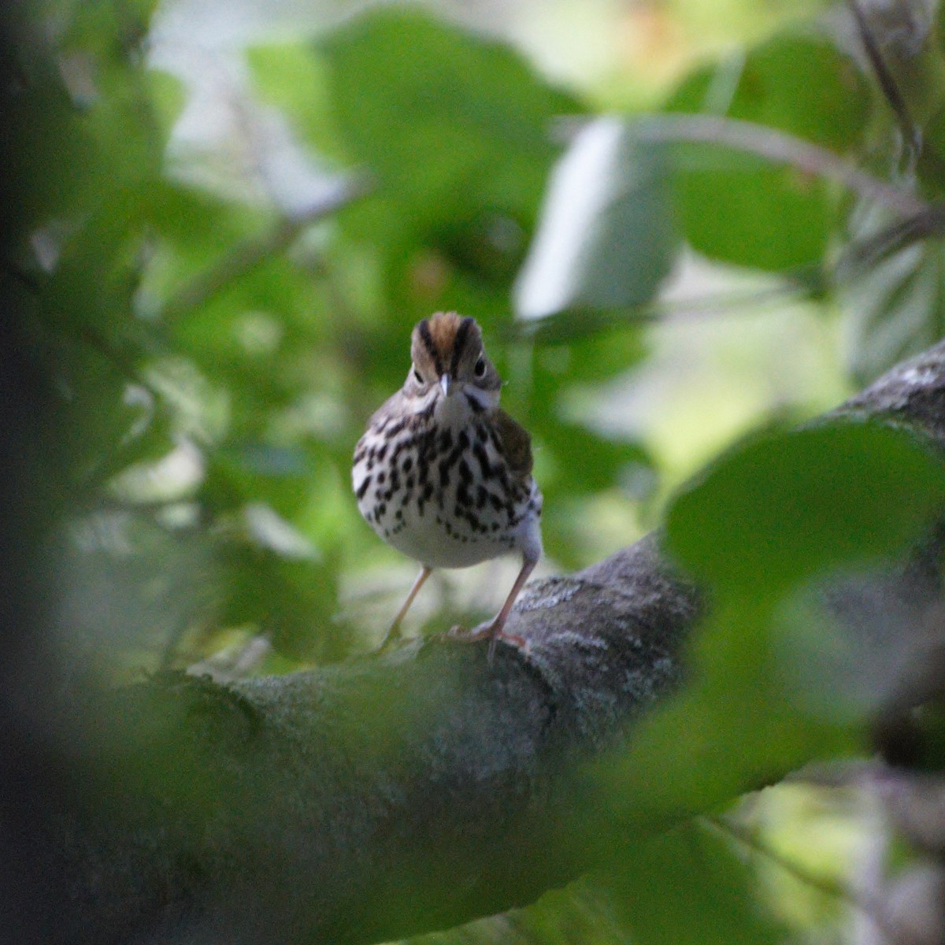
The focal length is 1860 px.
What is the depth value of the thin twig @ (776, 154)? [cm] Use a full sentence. The z-distance from the camera to the thin twig @ (776, 154) is 63.1 cm.
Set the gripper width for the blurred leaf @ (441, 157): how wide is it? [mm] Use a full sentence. The real width of the blurred leaf @ (441, 157) is roughly 89 mm.
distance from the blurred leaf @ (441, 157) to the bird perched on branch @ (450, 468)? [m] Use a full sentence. The direct distance between the blurred leaf @ (441, 157) and the bird perched on branch @ (450, 468) works out to 0.164 m.
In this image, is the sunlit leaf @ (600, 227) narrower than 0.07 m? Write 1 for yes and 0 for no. 1
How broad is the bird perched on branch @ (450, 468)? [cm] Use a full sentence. Edge to edge, the bird perched on branch @ (450, 468) spans 5.8 cm.
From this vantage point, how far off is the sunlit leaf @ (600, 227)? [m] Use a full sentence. From the viewpoint of this photo, the sunlit leaf @ (600, 227) is 0.653 m away.
